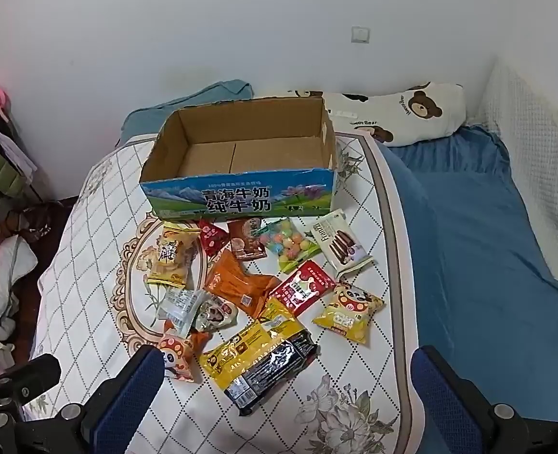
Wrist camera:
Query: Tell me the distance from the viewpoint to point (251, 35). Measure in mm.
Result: Approx. 1174 mm.
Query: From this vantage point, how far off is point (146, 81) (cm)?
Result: Approx. 133.1 cm.
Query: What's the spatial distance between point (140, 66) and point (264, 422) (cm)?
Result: Approx. 158.6 cm.
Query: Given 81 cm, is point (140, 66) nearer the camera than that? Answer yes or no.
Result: No.
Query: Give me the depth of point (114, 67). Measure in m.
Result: Approx. 1.238 m.
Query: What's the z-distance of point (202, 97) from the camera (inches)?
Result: Approx. 55.9 in.
